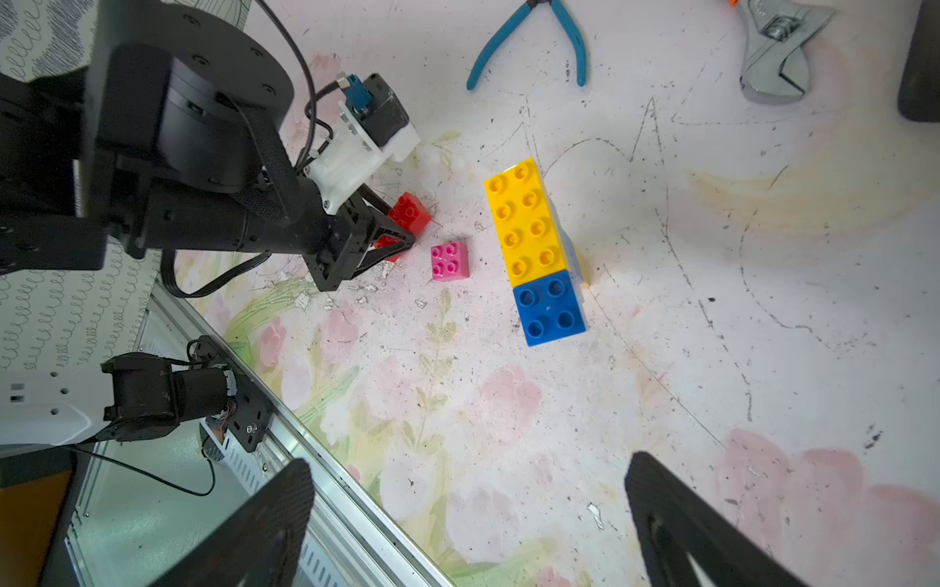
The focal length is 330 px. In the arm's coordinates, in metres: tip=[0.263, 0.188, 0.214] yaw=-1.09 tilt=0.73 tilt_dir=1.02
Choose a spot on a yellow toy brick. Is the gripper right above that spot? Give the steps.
Yellow toy brick: pixel (524, 218)
Going straight down, the gripper lands at: (568, 386)
Offset right in the image ≈ -0.005 m
Offset up in the image ≈ 0.099 m
Image right, in the arm's axes = (cos(yaw), sin(yaw)) = (cos(-1.09), sin(-1.09)) = (0.462, -0.887)
Image up, in the arm's axes = (-sin(yaw), cos(yaw)) = (0.887, 0.462)
Move = offset right × image right + offset up × image up = -0.005 × (0.462, -0.887) + 0.099 × (0.887, 0.462) = (0.086, 0.050) m
Goal = tip + move = (0.263, 0.188) + (0.086, 0.050) = (0.349, 0.238) m
Distance to move = √(0.086² + 0.050²) = 0.099 m
Lined up (within 0.02 m)? 0.099 ≥ 0.02, so no
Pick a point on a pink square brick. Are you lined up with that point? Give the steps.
Pink square brick: pixel (448, 255)
Going straight down, the gripper lands at: (568, 386)
Offset right in the image ≈ -0.103 m
Offset up in the image ≈ 0.110 m
Image right, in the arm's axes = (cos(yaw), sin(yaw)) = (cos(-1.09), sin(-1.09)) = (0.462, -0.887)
Image up, in the arm's axes = (-sin(yaw), cos(yaw)) = (0.887, 0.462)
Move = offset right × image right + offset up × image up = -0.103 × (0.462, -0.887) + 0.110 × (0.887, 0.462) = (0.050, 0.142) m
Goal = tip + move = (0.263, 0.188) + (0.050, 0.142) = (0.313, 0.330) m
Distance to move = √(0.050² + 0.142²) = 0.151 m
Lined up (within 0.02 m)? 0.151 ≥ 0.02, so no
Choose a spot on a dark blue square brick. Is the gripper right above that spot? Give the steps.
Dark blue square brick: pixel (546, 298)
Going straight down, the gripper lands at: (568, 386)
Offset right in the image ≈ 0.007 m, ignoring height (the point only appears left of the landing spot because of the viewpoint)
Offset up in the image ≈ 0.056 m
Image right, in the arm's axes = (cos(yaw), sin(yaw)) = (cos(-1.09), sin(-1.09)) = (0.462, -0.887)
Image up, in the arm's axes = (-sin(yaw), cos(yaw)) = (0.887, 0.462)
Move = offset right × image right + offset up × image up = 0.007 × (0.462, -0.887) + 0.056 × (0.887, 0.462) = (0.053, 0.020) m
Goal = tip + move = (0.263, 0.188) + (0.053, 0.020) = (0.316, 0.208) m
Distance to move = √(0.053² + 0.020²) = 0.057 m
Lined up (within 0.02 m)? 0.057 ≥ 0.02, so no
